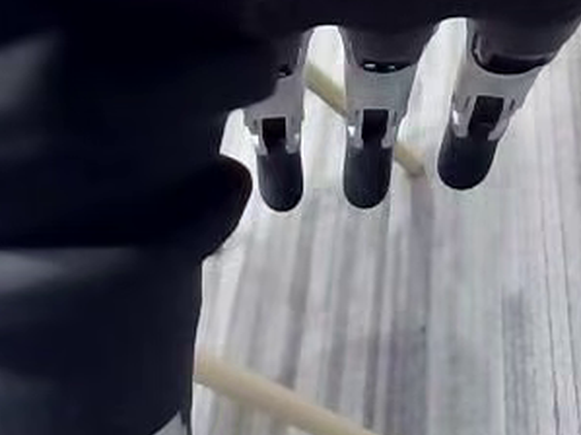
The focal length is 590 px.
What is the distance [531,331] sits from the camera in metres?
0.461

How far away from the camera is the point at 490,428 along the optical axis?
441mm

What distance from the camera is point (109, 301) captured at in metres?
0.053

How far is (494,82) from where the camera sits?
123mm

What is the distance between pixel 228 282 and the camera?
87.7 cm

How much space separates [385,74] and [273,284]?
2.189 feet

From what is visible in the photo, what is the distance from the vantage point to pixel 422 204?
2.129ft

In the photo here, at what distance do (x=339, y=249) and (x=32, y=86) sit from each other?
68.3 cm

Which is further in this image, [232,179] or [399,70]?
[399,70]

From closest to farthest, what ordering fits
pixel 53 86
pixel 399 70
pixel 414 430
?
pixel 53 86 < pixel 399 70 < pixel 414 430

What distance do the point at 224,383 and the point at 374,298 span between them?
0.755 ft

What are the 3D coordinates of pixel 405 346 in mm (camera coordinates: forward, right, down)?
(555, 112, 125)

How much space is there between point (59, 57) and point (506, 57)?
0.085m

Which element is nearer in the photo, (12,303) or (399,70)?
(12,303)

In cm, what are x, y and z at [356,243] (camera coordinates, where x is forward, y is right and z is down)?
(70.2, 8.0, 3.2)

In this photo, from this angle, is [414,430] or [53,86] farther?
[414,430]

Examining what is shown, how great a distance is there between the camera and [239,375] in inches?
18.12

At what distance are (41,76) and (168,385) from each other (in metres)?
0.034

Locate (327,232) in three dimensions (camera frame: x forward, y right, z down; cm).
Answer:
(75.7, 4.8, 2.0)

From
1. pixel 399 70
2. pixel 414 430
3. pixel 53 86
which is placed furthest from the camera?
pixel 414 430

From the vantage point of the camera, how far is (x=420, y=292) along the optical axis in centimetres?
57.8

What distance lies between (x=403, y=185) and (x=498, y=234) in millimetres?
170

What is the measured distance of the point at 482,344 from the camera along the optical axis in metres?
0.488
